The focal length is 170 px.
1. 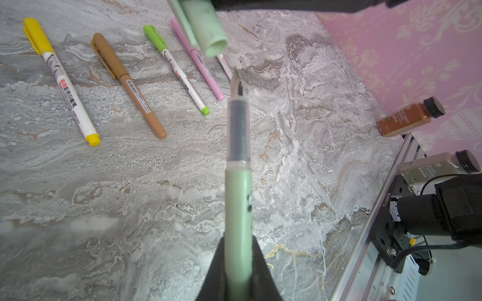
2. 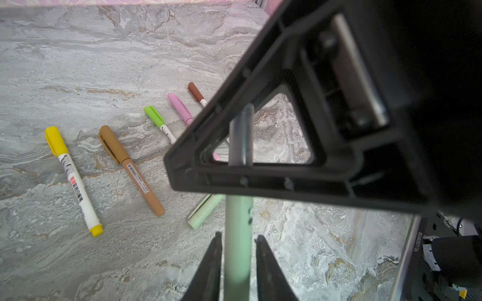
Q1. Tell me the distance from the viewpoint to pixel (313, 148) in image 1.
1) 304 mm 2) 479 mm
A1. 1

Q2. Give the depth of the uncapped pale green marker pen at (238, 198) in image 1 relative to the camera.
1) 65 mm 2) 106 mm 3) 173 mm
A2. 1

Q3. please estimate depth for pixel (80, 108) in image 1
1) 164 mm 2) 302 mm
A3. 1

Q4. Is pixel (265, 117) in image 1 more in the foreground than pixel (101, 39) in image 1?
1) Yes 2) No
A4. 2

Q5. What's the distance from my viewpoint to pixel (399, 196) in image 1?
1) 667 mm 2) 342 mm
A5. 2

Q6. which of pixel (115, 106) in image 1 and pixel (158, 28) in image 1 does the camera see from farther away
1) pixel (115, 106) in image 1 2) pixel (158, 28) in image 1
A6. 2

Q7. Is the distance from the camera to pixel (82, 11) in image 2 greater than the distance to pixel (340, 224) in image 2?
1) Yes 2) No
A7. 1

